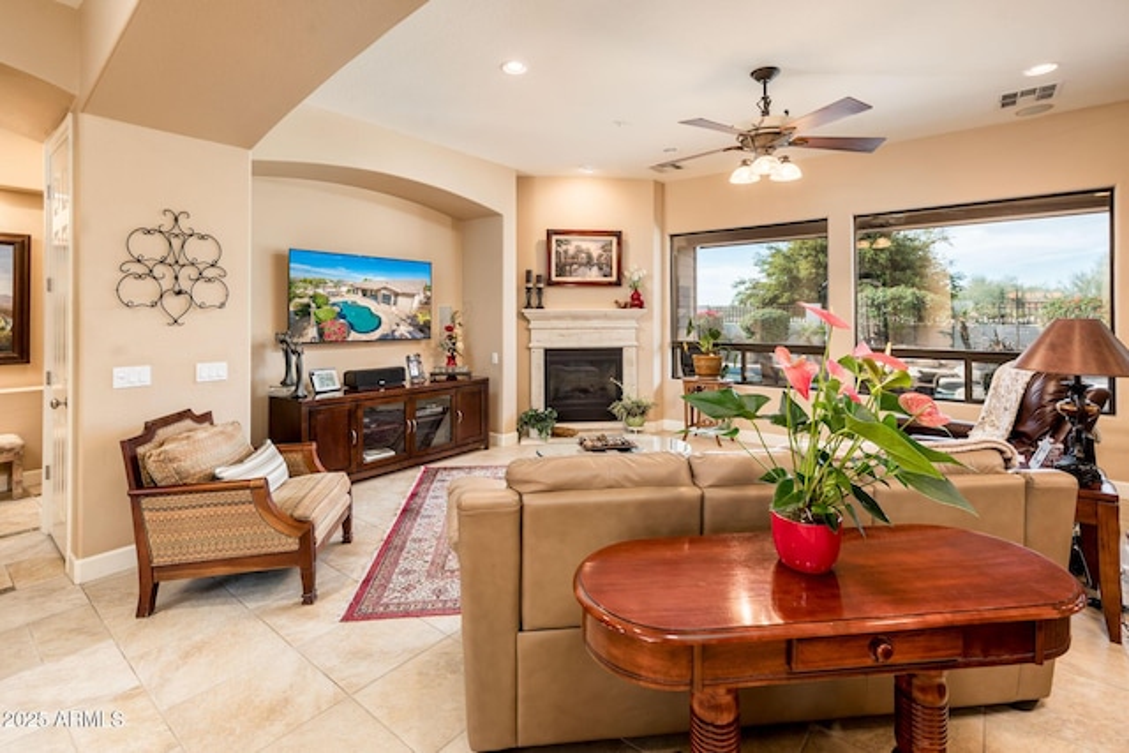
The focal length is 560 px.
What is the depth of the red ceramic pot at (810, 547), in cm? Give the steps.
Edge pixels: (772, 541), (841, 541)
Actual size ≈ 17.0 cm
Size in the image = 841 - 772 = 69 px
Depth = focal length × actual size / size in the image = 560 × 17.0 / 69 = 138.0 cm
